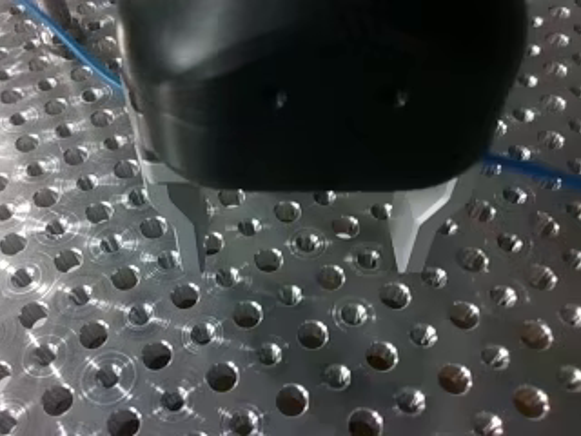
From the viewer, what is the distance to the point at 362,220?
184 millimetres

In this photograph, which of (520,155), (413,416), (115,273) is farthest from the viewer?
(520,155)

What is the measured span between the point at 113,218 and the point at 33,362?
0.171 feet

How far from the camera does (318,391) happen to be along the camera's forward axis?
150mm

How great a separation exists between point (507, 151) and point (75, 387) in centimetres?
16.3

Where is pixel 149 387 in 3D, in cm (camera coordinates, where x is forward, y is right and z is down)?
(14.9, -3.9, 4.7)

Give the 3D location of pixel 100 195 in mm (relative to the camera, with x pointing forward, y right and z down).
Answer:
(187, -65, -8)

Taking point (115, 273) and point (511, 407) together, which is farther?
point (115, 273)

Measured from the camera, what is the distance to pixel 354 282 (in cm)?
17.0

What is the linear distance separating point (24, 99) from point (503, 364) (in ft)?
0.639

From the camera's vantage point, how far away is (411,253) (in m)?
0.159

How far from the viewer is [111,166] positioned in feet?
0.640

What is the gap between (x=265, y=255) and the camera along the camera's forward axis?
6.94 inches

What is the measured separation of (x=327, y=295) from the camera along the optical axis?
167mm

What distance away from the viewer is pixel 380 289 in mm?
169

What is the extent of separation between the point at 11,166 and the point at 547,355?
185 mm

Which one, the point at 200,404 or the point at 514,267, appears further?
the point at 514,267

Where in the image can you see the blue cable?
(571,180)
